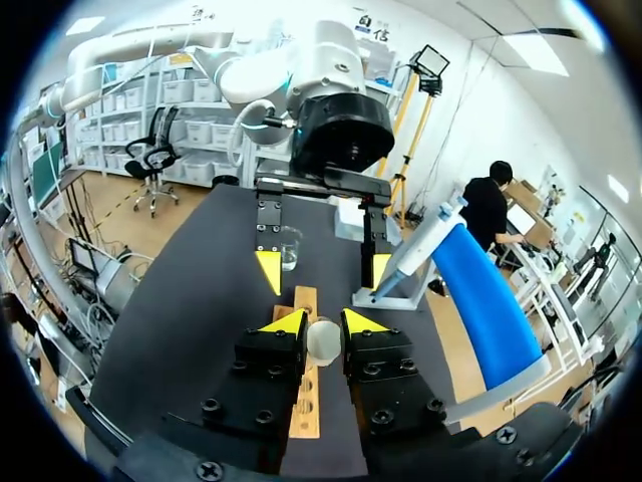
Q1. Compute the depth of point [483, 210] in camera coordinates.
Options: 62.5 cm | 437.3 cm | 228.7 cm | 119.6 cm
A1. 119.6 cm

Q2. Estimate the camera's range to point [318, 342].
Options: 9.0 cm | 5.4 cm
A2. 9.0 cm

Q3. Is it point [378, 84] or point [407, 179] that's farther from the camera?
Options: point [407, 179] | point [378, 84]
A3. point [407, 179]

